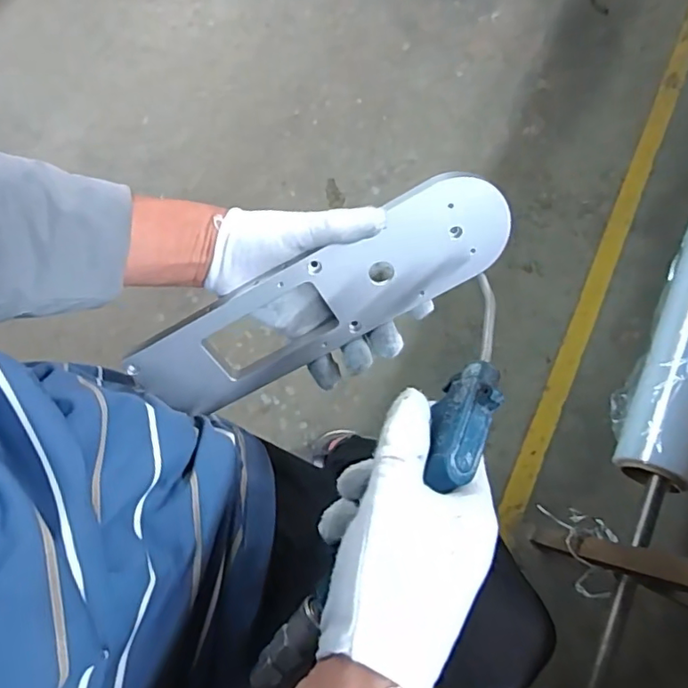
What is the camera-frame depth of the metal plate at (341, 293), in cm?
41.3
